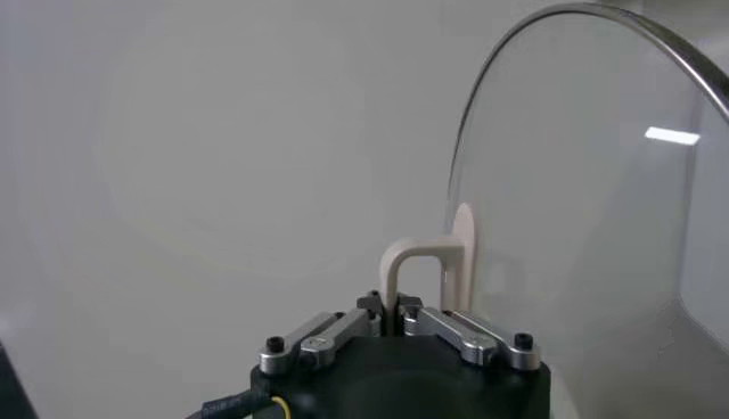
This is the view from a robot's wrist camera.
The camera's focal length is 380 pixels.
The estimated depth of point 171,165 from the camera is 26.8 inches.
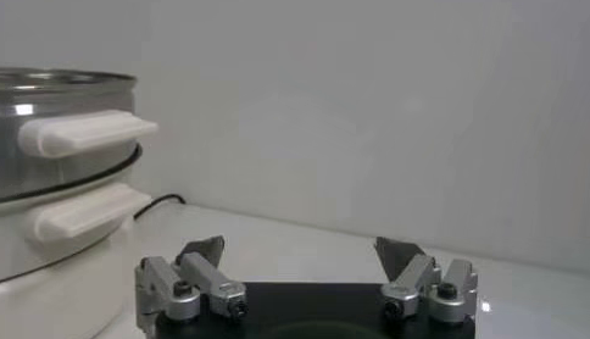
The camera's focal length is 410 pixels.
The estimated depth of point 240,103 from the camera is 24.3 inches.
